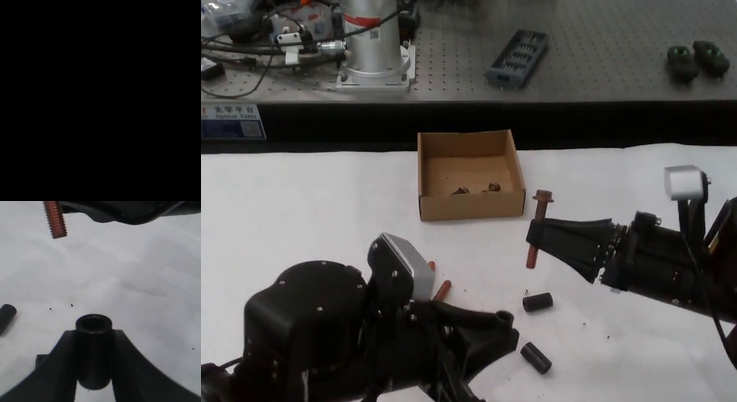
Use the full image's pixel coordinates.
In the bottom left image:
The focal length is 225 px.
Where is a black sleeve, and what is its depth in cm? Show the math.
Location: (94, 355)
Edges: (94, 314), (94, 389)
Size in the image = 389 - 314 = 75 px
Actual size: about 3.7 cm
Distance = focal length * actual size / size in the image = 225 * 3.7 / 75 = 11.1 cm
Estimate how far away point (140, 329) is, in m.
0.296
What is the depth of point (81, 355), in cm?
10.6
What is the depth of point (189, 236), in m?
0.626
